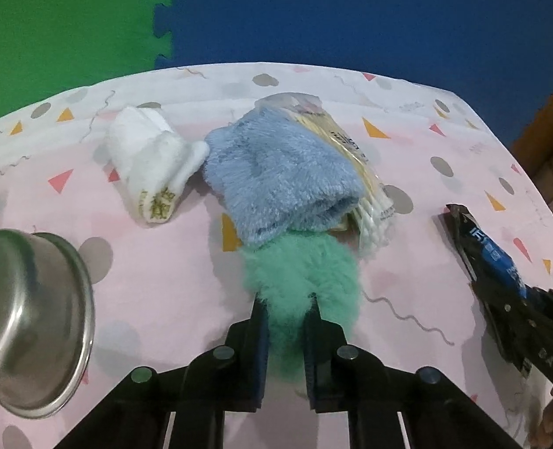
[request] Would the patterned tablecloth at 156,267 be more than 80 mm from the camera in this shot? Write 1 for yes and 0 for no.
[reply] 1
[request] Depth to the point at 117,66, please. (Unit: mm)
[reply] 265 mm
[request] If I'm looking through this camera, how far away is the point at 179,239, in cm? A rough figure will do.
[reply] 16 cm
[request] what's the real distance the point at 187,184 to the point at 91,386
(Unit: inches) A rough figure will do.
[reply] 6 in
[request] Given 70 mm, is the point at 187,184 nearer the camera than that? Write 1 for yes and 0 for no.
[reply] 0
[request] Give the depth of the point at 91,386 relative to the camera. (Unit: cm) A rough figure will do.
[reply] 10 cm
